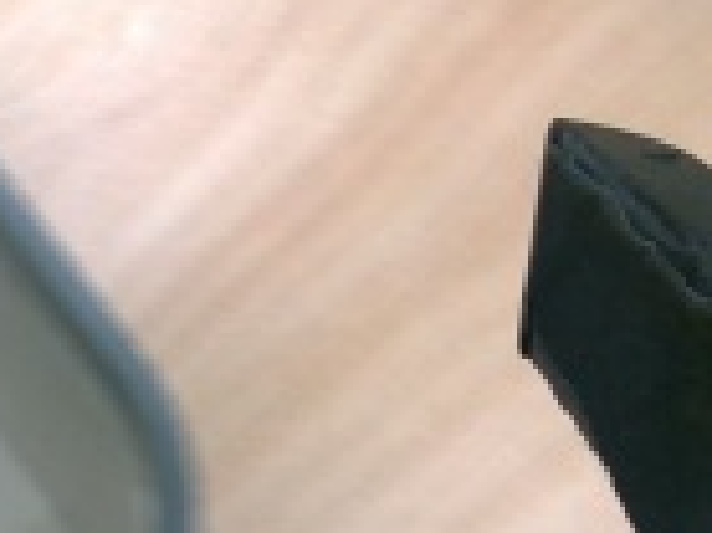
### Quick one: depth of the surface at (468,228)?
0.29m.

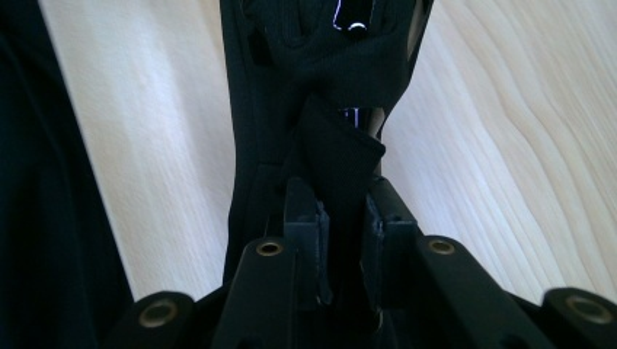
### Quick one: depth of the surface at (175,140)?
0.17m.

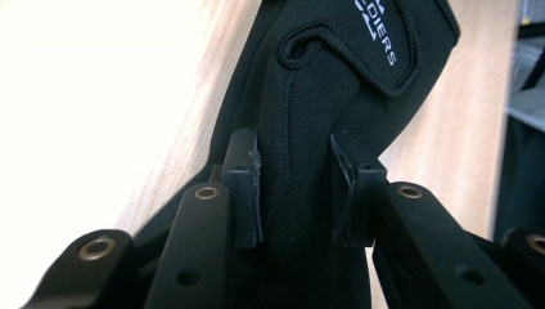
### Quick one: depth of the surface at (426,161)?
0.16m.

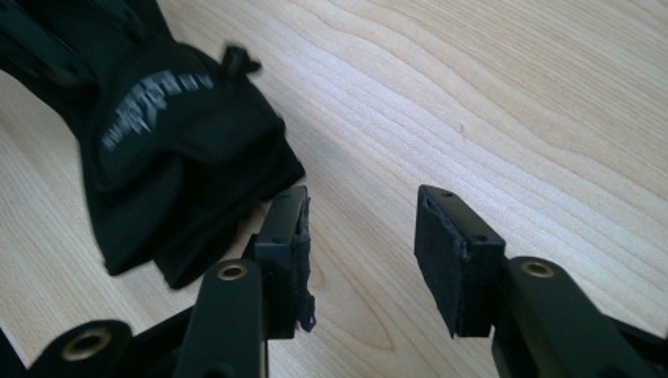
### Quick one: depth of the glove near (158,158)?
0.12m.

